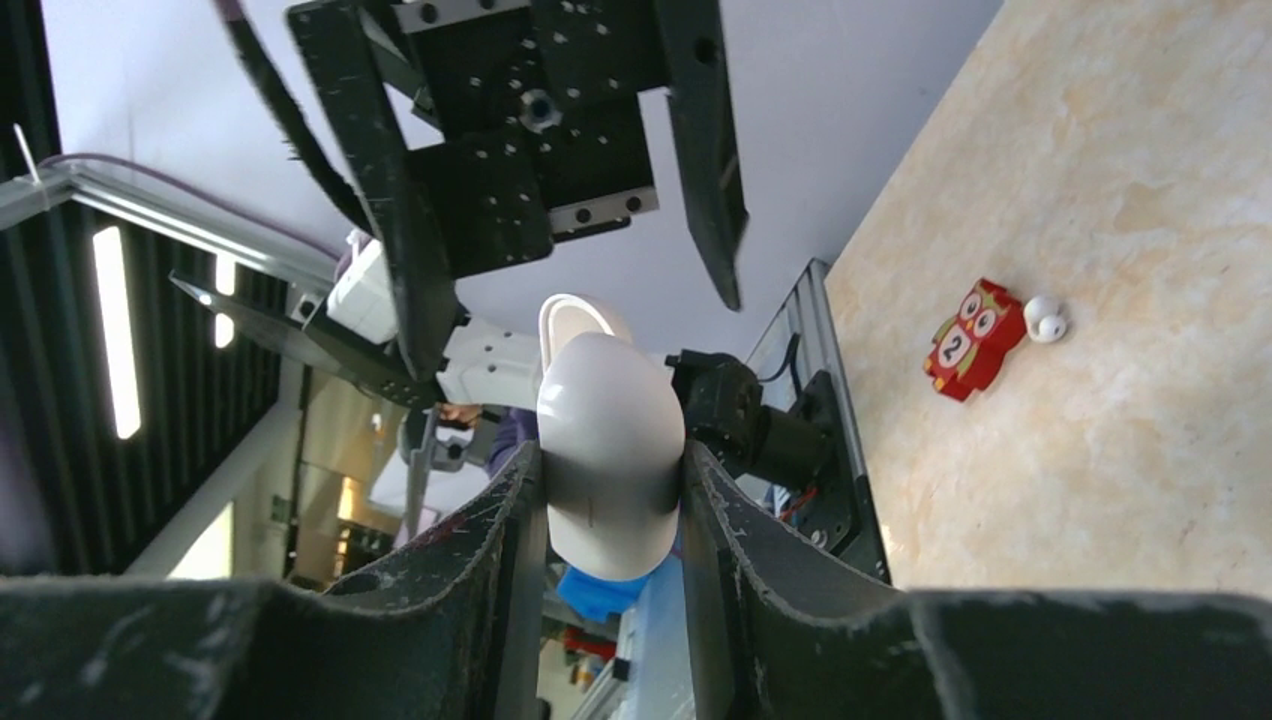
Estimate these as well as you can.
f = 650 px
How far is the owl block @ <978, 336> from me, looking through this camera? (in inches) approximately 15.4 inches
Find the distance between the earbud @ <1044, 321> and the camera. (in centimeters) approximately 35.1 centimeters
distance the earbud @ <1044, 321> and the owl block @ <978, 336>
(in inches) approximately 1.7 inches
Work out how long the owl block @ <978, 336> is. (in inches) approximately 2.8 inches
